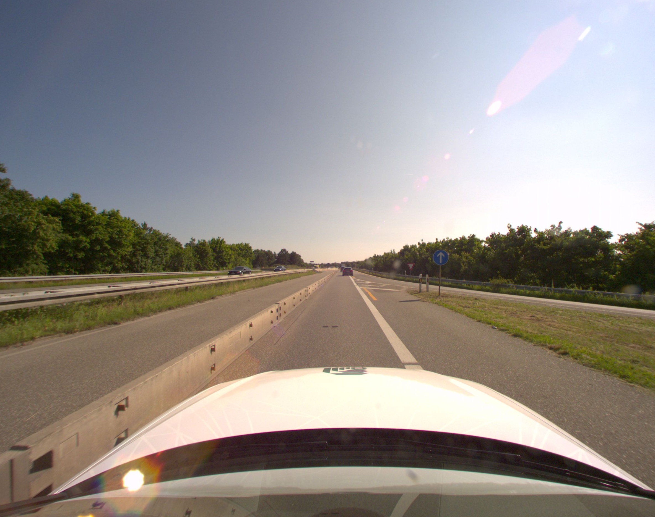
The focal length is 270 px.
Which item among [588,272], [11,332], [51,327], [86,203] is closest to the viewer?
[11,332]

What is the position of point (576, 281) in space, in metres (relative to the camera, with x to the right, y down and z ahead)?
(21.15, 1.91, 21.62)

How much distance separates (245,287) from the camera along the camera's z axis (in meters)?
18.6

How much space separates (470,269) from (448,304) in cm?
2273

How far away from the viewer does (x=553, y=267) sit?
21758 millimetres

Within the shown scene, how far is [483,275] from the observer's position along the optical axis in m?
27.1

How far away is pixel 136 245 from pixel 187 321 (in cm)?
3406

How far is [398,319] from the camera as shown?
7435 millimetres

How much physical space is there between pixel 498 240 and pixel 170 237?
42.4 m

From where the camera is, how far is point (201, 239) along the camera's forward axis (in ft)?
211

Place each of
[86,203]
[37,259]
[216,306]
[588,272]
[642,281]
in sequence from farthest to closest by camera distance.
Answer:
1. [86,203]
2. [37,259]
3. [588,272]
4. [642,281]
5. [216,306]

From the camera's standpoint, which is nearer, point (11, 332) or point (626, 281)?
point (11, 332)

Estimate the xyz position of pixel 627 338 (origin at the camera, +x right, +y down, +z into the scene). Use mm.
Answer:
(6138, 1606, 5132)

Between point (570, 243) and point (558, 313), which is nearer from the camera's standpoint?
point (558, 313)

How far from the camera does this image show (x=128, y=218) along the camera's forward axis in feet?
116

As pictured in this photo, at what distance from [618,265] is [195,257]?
5445 cm

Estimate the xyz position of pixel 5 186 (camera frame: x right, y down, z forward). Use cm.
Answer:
(-2350, -515, 2106)

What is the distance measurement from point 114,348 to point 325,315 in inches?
195

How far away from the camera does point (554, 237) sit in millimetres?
23677

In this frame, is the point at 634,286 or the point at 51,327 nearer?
the point at 51,327

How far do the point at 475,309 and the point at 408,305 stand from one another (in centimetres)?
233

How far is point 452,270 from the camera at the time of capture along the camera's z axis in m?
33.7

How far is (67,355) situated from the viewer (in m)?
4.96
